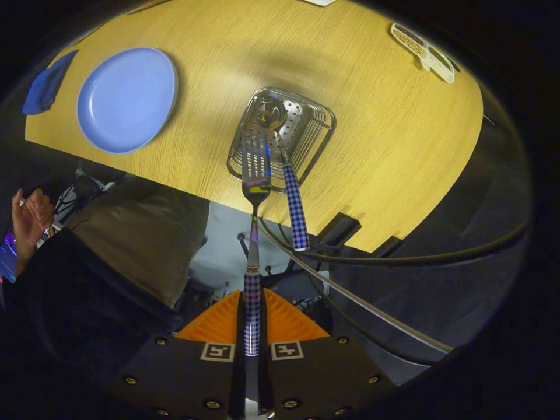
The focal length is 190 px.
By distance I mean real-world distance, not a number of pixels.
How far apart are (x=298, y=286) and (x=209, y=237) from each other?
68.8 centimetres

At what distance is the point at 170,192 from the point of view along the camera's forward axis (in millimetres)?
413

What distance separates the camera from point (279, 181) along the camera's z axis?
0.29 metres

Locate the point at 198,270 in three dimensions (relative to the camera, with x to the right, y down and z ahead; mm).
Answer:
(-658, 572, 1399)

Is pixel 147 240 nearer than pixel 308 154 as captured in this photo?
No

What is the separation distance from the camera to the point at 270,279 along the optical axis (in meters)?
0.82

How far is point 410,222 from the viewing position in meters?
0.36

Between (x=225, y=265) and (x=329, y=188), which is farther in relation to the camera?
(x=225, y=265)

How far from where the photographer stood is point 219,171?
26.6cm

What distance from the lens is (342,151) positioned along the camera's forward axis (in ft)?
0.84

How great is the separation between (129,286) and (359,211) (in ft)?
1.37

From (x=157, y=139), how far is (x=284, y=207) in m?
0.24

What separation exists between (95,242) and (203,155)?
0.27 metres

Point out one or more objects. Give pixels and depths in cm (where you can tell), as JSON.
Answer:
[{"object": "seated person", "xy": [108, 256], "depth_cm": 21.4}, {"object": "wire cutlery holder", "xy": [312, 137]}, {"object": "wooden table", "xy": [388, 152], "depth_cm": 25.9}, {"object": "small white tray", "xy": [424, 50]}, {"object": "blue plate", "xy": [127, 99], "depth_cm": 16.3}, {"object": "blue cloth", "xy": [47, 84]}]

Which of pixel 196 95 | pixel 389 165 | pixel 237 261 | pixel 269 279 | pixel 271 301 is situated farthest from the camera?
pixel 237 261

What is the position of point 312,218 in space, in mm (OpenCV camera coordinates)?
(57, 16, 330)

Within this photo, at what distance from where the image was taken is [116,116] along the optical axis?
0.17m

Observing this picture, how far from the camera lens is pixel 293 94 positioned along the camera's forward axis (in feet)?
0.64
